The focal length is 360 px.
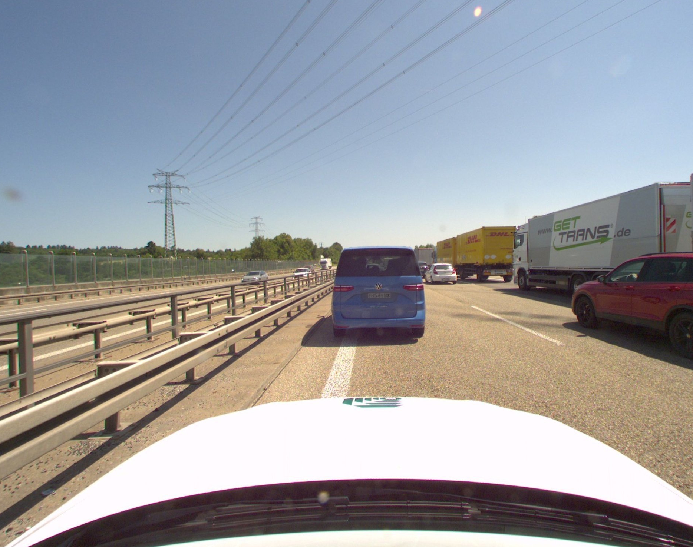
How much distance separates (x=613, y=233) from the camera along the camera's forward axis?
1141 cm

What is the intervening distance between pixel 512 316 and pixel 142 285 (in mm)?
36236

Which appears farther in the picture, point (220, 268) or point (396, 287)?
point (220, 268)

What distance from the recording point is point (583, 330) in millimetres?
7511

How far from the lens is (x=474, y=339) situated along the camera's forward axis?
6.87m

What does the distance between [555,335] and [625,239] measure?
620cm

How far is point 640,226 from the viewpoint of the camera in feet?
33.0

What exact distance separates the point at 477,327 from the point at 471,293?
9.24 metres

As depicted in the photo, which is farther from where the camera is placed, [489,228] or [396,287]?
[489,228]

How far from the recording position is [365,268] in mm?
7749

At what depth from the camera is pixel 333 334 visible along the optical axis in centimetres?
762

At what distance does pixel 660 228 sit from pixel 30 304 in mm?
33393

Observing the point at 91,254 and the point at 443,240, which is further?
the point at 443,240

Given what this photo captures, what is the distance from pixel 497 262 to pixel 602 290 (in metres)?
19.2

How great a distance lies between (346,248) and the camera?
284 inches

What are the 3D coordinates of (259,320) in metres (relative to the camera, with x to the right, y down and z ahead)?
(-1.47, 0.79, 6.34)

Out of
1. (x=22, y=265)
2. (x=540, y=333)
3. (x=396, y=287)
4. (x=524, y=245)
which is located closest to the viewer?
(x=396, y=287)

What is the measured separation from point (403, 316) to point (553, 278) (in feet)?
38.5

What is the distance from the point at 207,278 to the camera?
53.1 m

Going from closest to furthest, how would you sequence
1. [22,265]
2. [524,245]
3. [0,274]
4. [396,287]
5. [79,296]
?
[396,287] < [524,245] < [0,274] < [22,265] < [79,296]

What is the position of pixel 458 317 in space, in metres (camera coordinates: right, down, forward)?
(3.06, 1.18, 9.61)

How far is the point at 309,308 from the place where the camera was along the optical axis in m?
11.9

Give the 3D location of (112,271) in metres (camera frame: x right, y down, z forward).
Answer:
(-21.26, -0.23, 34.22)
